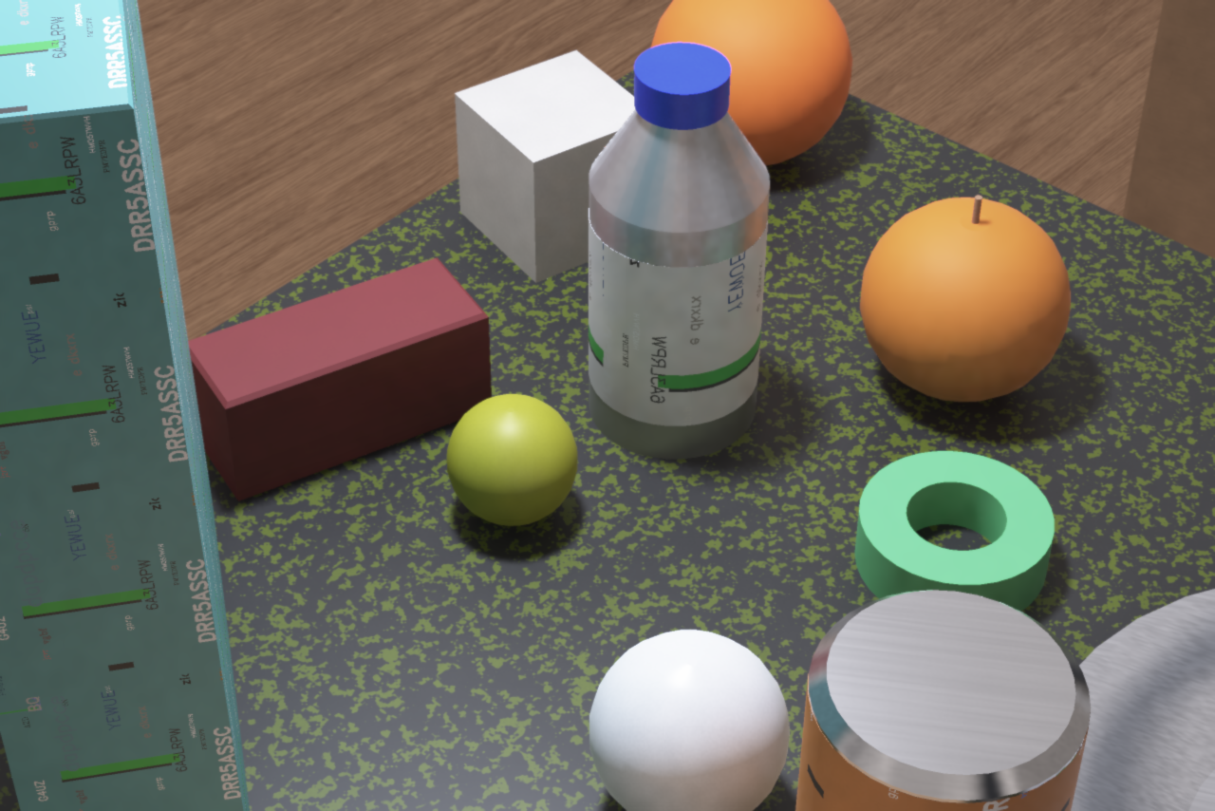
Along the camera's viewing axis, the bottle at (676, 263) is 71.3 centimeters out.
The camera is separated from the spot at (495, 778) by 66.1 centimeters.
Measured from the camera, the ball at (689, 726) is 61.0 centimeters away.
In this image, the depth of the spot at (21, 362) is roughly 45.6 centimeters.
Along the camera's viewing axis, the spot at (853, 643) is 53.6 centimeters out.
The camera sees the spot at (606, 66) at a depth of 264.5 centimeters.
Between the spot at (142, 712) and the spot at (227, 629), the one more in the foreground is the spot at (142, 712).
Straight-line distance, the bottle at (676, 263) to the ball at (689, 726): 16.7 centimeters.
